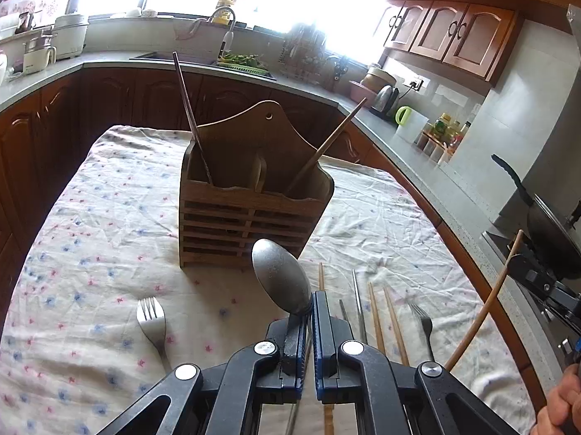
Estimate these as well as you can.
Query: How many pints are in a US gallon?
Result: Eight pints
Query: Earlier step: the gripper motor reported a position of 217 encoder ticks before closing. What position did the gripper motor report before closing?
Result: It reported 217 encoder ticks.
Query: Say which is more distant from the camera: the object at (281, 277) or the utensil holder at (252, 207).
Result: The utensil holder.
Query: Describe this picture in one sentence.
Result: A gripper holds a metal spoon over a table with a flowered cloth, where a wooden utensil holder, forks and chopsticks sit in a kitchen with dark wood cabinets.
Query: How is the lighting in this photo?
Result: Bright light from the window washes out the top of the picture, while the table is still clear to see.
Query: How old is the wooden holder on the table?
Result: Can't tell from the photo.
